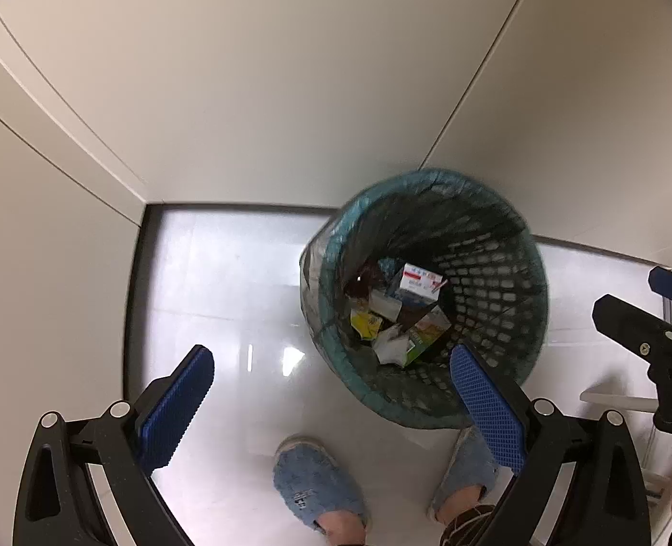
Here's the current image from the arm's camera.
Tell me if the spot at pixel [294, 391] is beyond 0.8 meters from the camera. Return JSON.
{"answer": false}
Can you tell how far the spot at pixel [433, 274] is from the camera (meters)? Return JSON.
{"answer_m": 0.430}
How far does the spot at pixel [383, 359] lie from the point of view of this shot (meters)? Return JSON.
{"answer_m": 0.460}
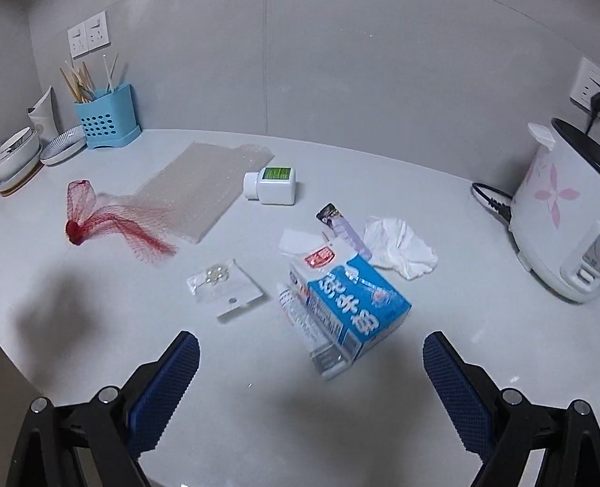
Tell me if the spot at pixel [541, 273] is beyond 0.21 meters from the camera. Return JSON.
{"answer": true}
Can you tell how far the spot at pixel [164, 73] is from the camera (meters)? Return JSON.
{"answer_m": 0.464}
How far does the spot at pixel [546, 267] lie from the point of view of this shot (meters)? Return JSON.
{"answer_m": 0.280}
